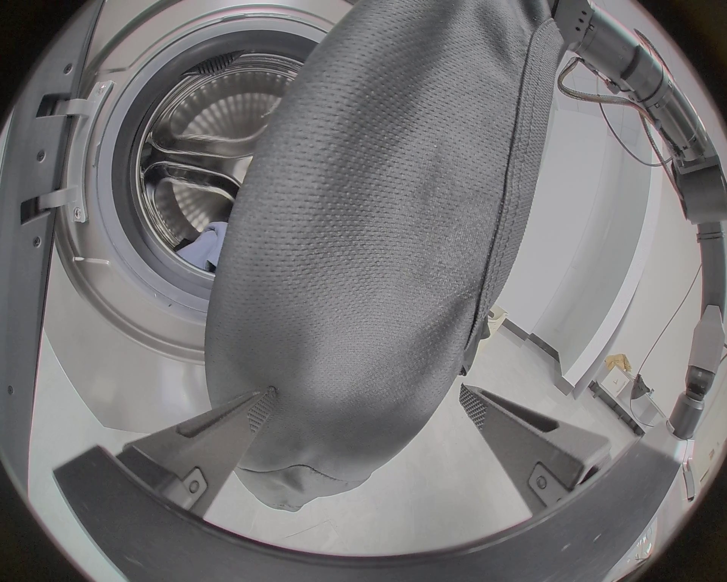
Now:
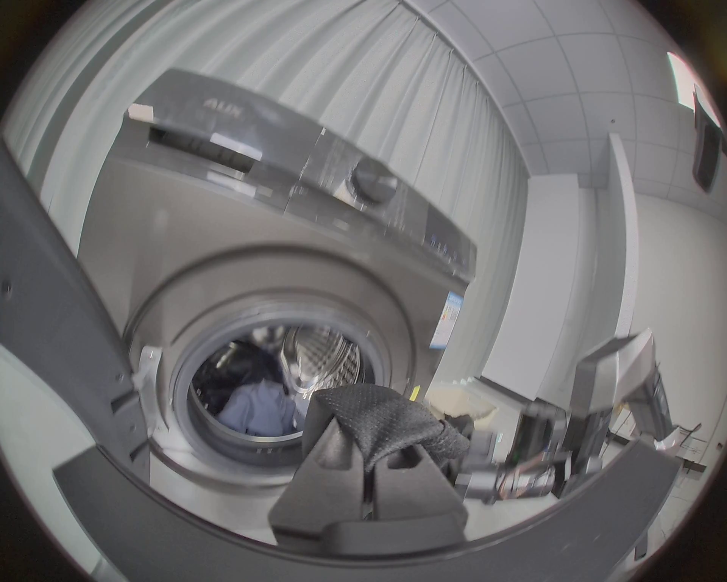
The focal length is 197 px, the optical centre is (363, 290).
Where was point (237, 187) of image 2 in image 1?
out of view
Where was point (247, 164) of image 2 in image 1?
out of view
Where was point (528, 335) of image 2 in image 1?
[534, 266]
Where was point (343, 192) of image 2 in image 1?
out of view
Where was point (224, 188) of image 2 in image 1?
out of view
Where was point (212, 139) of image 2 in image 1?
out of view
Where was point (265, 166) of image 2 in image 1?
out of view
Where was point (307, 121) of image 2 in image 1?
out of view
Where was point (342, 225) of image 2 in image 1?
out of view
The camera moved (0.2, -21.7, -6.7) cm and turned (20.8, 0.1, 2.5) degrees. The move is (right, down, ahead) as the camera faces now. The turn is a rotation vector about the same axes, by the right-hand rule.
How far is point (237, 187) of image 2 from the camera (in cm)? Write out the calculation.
Match in image 1: out of view, so can't triangulate
Estimated depth ≈ 15.5 cm
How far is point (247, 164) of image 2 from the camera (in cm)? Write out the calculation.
Match in image 1: out of view, so can't triangulate
Estimated depth ≈ 15.1 cm
